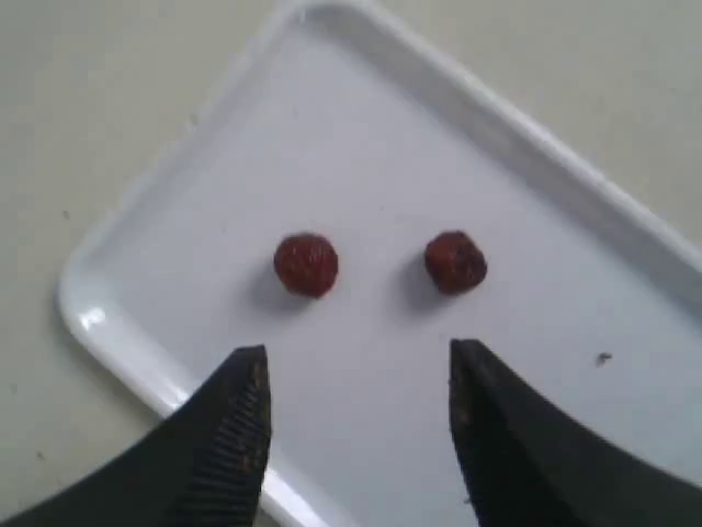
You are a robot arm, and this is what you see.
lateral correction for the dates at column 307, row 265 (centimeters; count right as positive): -1.8
